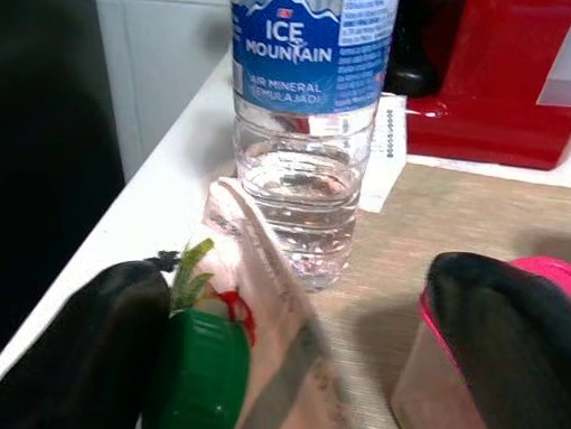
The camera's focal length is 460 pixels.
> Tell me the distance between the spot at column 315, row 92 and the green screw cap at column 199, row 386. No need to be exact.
10 centimetres
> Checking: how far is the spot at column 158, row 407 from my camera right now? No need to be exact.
8 centimetres
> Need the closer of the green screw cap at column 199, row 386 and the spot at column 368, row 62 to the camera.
the green screw cap at column 199, row 386
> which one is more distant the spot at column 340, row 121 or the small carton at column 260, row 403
the spot at column 340, row 121
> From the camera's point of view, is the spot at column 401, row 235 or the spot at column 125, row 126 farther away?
the spot at column 125, row 126
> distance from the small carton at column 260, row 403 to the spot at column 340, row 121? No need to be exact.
11 centimetres
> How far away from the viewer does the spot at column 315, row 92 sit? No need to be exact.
15 centimetres
